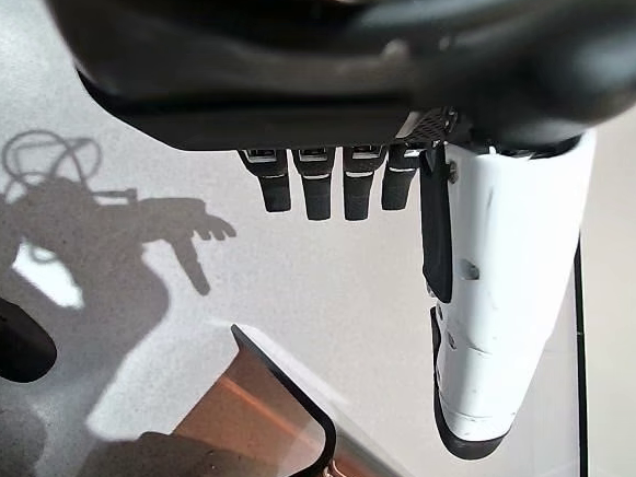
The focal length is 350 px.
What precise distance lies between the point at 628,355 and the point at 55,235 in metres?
1.73

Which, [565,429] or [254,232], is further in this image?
[565,429]

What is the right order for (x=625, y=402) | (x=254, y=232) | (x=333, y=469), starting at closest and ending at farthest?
(x=333, y=469) < (x=254, y=232) < (x=625, y=402)

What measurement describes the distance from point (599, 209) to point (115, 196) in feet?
5.23

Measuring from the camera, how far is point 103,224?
0.51m

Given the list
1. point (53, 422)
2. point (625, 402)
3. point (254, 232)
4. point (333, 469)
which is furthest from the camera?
point (625, 402)

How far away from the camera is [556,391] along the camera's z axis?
4.251 feet

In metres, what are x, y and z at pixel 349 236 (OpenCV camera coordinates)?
(0.071, -0.005, 0.782)

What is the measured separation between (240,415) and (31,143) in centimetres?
49.5

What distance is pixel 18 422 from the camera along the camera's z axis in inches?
17.46

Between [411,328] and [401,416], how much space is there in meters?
0.20

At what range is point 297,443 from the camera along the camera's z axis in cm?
65.0

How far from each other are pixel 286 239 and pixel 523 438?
108.2cm

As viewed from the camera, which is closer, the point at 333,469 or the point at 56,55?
the point at 333,469

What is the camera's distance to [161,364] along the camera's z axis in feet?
1.77

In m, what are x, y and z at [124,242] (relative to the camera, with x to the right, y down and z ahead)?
(-0.278, 0.005, 0.527)

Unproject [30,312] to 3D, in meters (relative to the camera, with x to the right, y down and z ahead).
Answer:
(-0.357, 0.092, 0.459)

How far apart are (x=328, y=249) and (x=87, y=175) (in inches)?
16.95

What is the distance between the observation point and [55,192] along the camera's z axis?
487 millimetres

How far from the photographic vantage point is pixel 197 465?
0.55 m

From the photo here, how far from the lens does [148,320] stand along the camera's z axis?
535mm

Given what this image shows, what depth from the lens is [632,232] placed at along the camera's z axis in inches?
48.45

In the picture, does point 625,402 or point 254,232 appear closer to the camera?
point 254,232
